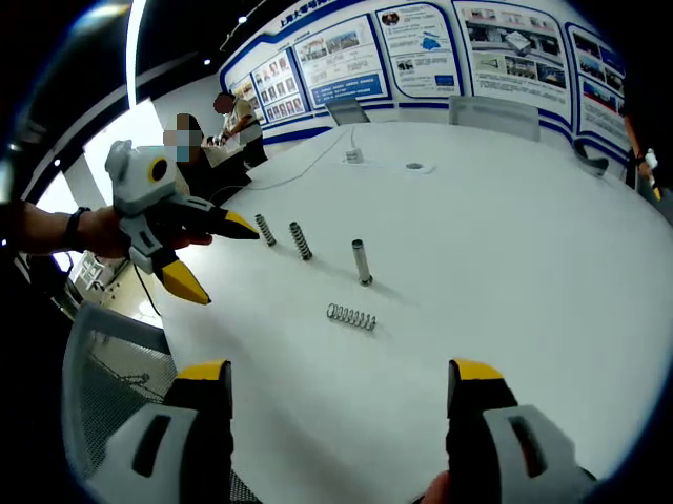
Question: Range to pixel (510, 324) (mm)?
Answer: 164

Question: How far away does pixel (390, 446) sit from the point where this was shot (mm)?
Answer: 123

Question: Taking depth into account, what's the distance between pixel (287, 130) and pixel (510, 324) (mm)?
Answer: 3669

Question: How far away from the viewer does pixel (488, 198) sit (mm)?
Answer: 316

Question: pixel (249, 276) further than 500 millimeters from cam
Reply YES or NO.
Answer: NO.

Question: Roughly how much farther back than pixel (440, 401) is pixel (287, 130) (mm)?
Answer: 2851

